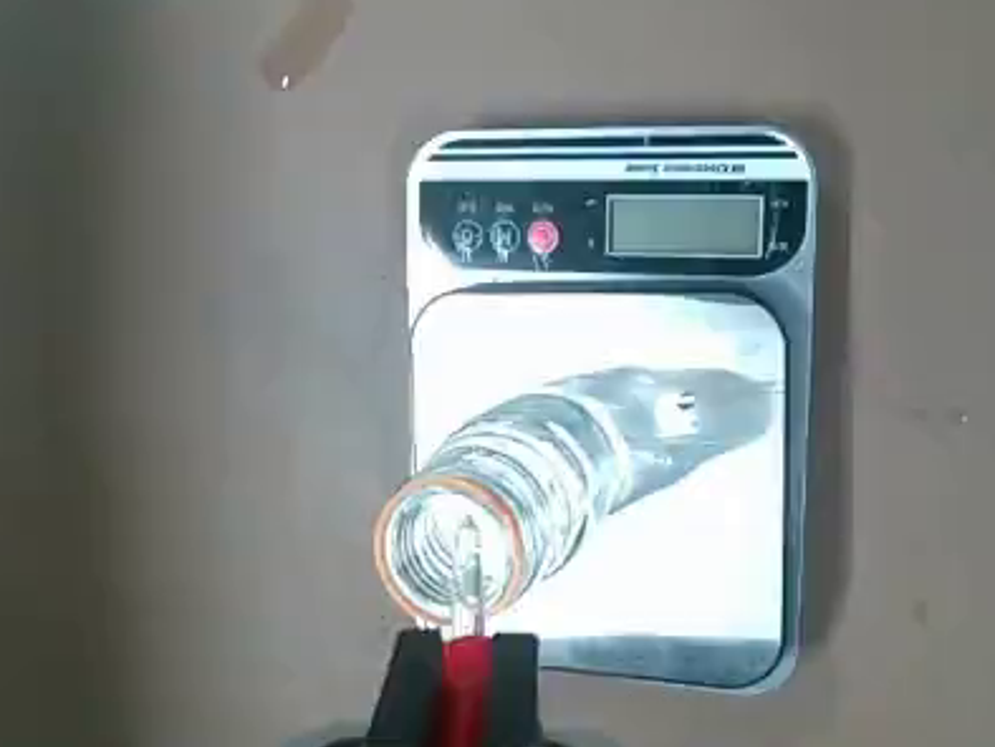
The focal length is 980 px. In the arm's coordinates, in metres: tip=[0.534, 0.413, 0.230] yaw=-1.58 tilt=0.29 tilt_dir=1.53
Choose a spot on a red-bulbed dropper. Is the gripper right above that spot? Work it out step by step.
Red-bulbed dropper: at (460, 725)
Going straight down, the gripper lands at: (662, 434)
Gap right in the image ≈ 0.006 m (measured in the arm's xy plane; from this camera angle, the point appears left of the landing spot)
Gap up in the image ≈ 0.005 m (measured in the arm's xy plane; from this camera angle, the point appears below the landing spot)
Image right, in the arm's axes = (cos(yaw), sin(yaw)) = (cos(-1.58), sin(-1.58)) = (-0.009, -1.000)
Image up, in the arm's axes = (-sin(yaw), cos(yaw)) = (1.000, -0.009)
Move = gap right · image right + gap up · image up = 0.006 · (-0.009, -1.000) + 0.005 · (1.000, -0.009) = (0.005, -0.006) m
Target = tip + move = (0.534, 0.413) + (0.005, -0.006) = (0.539, 0.407) m
Length of the move = √(0.005² + (-0.006)²) = 0.008 m
Lined up (within 0.02 m)? 0.008 < 0.02, so yes
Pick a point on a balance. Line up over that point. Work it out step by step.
Balance: at (688, 223)
Going straight down, the gripper lands at: (662, 434)
Gap right in the image ≈ 0.006 m
Gap up in the image ≈ 0.074 m
Image right, in the arm's axes = (cos(yaw), sin(yaw)) = (cos(-1.58), sin(-1.58)) = (-0.009, -1.000)
Image up, in the arm's axes = (-sin(yaw), cos(yaw)) = (1.000, -0.009)
Move = gap right · image right + gap up · image up = 0.006 · (-0.009, -1.000) + 0.074 · (1.000, -0.009) = (0.074, -0.007) m
Target = tip + move = (0.534, 0.413) + (0.074, -0.007) = (0.608, 0.406) m
Length of the move = √(0.074² + (-0.007)²) = 0.074 m
Lined up already (within 0.02 m)? 0.074 ≥ 0.02, so no
